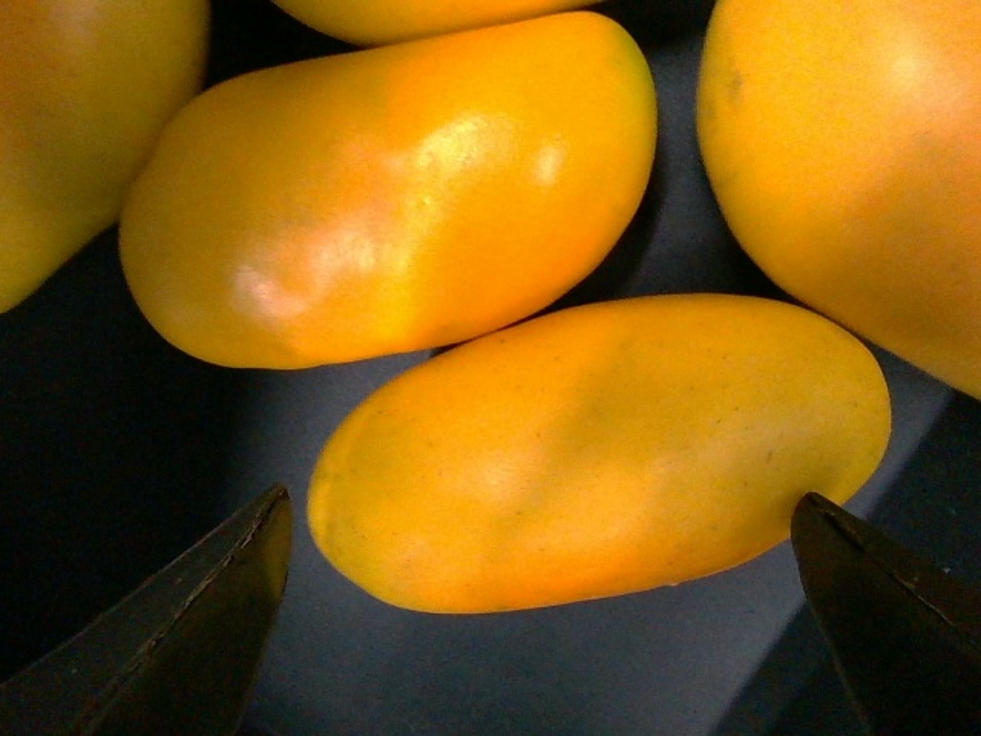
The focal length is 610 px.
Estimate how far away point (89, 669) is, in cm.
6.2
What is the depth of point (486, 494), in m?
0.10
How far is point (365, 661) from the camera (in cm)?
18.9
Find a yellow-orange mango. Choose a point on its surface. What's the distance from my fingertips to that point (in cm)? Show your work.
Where the fingertips would meet: pixel (539, 512), depth ≈ 10.0 cm
Yellow-orange mango: pixel (598, 451), depth ≈ 9.9 cm
Forward = object depth − fingertip depth = 9.9 − 10.0 = -0.1 cm
Right of the fingertips ≈ 0.9 cm
Down from the fingertips ≈ -1.0 cm
Distance = √(forward² + right² + down²) = √((-0.1)² + 0.9² + (-1.0)²) = 1.3 cm
